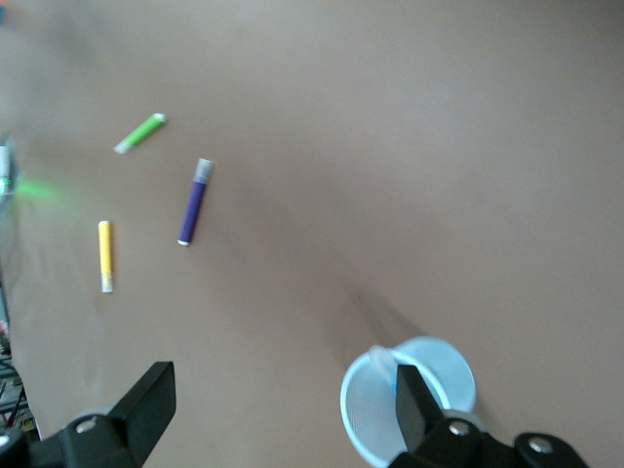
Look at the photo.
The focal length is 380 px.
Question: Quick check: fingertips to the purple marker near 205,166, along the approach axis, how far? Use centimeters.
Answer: Measured along the approach axis, the fingertips are short of the purple marker near 205,166 by 40.6 centimeters.

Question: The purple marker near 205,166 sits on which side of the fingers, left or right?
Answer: To grasp the purple marker near 205,166, the jaws have to slide left.

